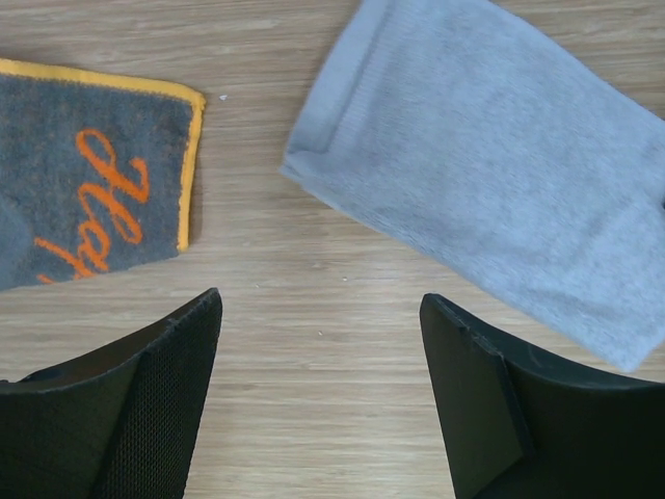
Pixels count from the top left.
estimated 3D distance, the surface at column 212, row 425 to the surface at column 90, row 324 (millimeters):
115
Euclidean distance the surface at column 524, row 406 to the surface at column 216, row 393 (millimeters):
264
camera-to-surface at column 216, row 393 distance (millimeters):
297
